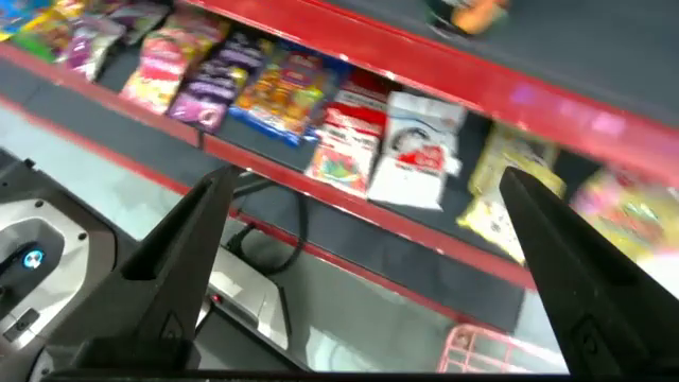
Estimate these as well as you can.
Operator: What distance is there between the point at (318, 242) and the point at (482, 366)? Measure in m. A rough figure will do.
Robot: 0.57
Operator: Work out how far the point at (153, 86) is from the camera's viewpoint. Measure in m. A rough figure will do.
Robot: 0.74
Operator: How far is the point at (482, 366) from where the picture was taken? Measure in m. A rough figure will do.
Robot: 0.97
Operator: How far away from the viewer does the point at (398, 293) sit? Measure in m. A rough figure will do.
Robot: 1.03
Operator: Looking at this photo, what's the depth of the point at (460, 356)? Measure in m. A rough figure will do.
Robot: 0.98
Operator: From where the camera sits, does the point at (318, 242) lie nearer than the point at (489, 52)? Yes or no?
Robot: no
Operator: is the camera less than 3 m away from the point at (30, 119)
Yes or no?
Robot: yes
